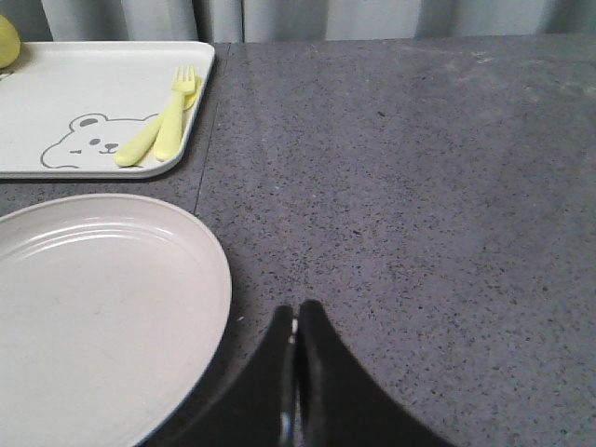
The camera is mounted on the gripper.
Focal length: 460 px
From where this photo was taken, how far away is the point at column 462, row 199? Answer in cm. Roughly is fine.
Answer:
36cm.
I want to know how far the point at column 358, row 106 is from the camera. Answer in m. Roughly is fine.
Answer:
0.48m.
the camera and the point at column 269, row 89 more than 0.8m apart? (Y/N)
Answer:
N.
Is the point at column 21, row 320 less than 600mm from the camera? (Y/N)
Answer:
Y.
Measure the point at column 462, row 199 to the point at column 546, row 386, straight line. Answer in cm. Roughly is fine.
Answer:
16cm.
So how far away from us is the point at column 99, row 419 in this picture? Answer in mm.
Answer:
238mm.
